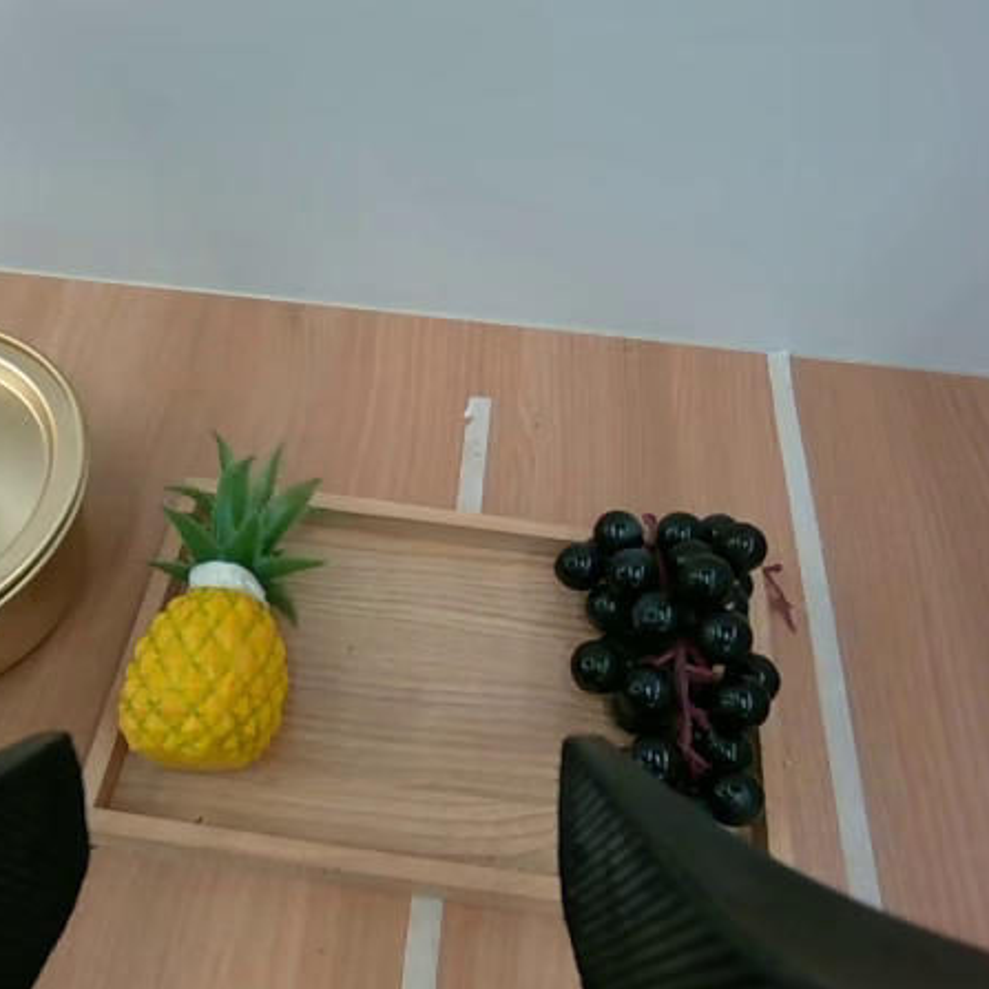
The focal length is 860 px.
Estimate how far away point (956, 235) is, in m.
0.41
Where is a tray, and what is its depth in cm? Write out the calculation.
Pixel: (408, 773)
Edge pixels: (335, 878), (393, 506)
Apparent span = sqrt((393 - 335)**2 + (878 - 506)**2) = 376 px
True span ~ 15.9 cm
Depth = focal length * true span / apparent span = 860 * 15.9 / 376 = 36.4 cm
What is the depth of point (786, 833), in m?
0.31
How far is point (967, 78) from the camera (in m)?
0.35
